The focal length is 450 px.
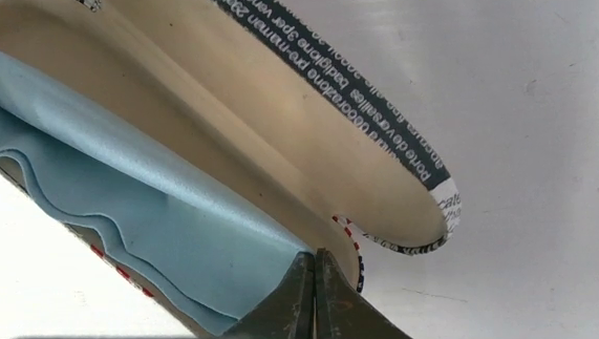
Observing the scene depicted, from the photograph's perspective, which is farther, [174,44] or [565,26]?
[174,44]

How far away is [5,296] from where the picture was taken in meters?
0.208

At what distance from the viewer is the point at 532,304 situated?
0.154m

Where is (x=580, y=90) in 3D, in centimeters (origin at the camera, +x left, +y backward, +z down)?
(-8.7, -13.8, -2.4)

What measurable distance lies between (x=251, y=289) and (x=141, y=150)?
0.183 feet

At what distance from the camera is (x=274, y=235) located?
5.54 inches

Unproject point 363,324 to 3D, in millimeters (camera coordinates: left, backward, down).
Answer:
(-12, -81, 29)

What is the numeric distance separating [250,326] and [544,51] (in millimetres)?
122

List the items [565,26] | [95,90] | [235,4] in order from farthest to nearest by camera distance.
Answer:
[95,90] → [565,26] → [235,4]

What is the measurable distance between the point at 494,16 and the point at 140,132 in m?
0.116

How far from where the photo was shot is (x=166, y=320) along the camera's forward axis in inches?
7.50

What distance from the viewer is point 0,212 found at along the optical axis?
0.198 metres

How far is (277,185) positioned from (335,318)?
0.080 metres

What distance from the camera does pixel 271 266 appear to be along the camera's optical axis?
5.72 inches

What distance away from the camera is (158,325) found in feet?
0.631

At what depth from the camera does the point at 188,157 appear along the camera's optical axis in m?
0.154

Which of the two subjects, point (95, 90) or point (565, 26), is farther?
point (95, 90)

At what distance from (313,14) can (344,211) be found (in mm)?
66

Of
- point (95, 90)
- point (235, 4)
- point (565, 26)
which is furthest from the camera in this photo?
point (95, 90)

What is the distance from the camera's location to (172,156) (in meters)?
0.143

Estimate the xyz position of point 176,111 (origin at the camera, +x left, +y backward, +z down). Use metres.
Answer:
(0.043, -0.162, -0.020)

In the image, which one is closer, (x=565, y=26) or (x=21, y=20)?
(x=565, y=26)

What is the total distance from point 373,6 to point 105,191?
10.4cm
